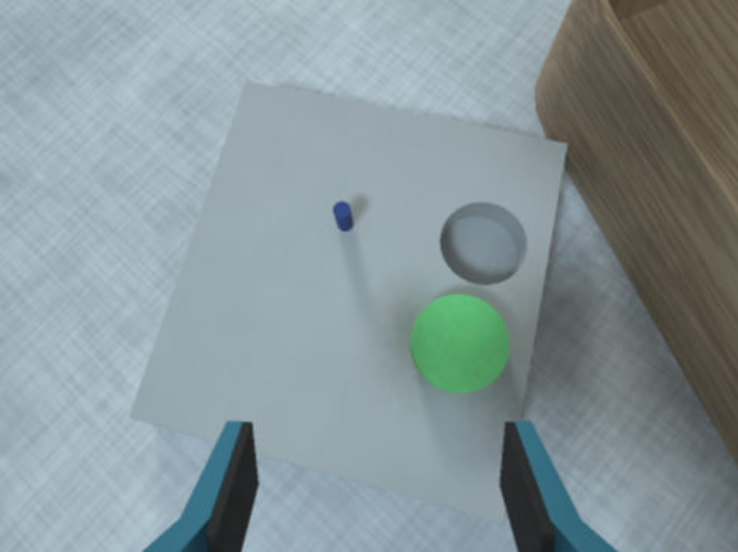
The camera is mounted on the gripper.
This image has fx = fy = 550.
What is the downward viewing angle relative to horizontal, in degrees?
77°
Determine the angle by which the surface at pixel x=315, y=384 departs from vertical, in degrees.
90°
